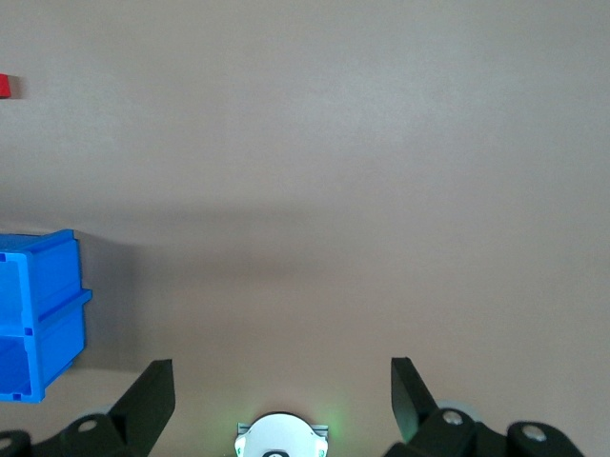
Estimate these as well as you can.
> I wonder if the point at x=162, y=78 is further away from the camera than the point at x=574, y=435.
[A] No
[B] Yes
A
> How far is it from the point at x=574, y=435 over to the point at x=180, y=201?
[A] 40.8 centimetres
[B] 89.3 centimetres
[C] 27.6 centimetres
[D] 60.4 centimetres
B
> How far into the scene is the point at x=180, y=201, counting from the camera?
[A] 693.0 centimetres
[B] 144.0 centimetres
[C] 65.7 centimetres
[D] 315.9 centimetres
C
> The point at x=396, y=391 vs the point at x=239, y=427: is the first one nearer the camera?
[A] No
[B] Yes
B
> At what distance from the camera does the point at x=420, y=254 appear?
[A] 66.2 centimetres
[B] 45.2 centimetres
A
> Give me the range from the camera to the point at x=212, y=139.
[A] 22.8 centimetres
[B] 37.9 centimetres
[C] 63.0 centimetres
C
